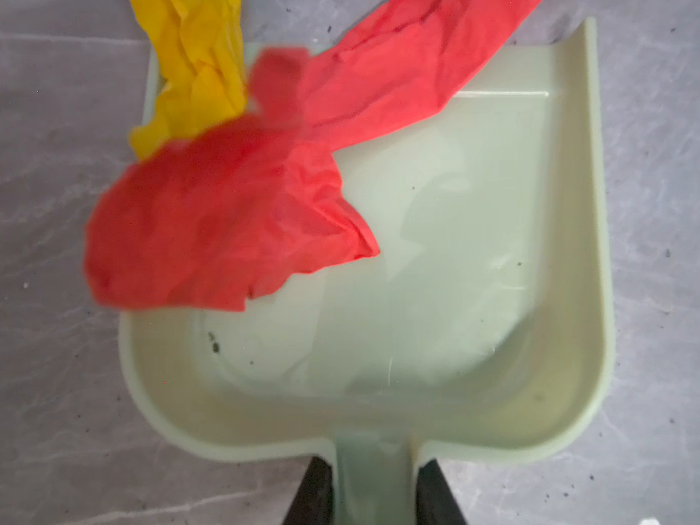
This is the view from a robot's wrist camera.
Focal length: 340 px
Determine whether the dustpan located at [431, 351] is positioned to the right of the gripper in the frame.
yes
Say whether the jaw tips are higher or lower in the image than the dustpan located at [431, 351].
lower
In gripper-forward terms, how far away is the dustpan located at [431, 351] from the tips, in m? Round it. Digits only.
0.02
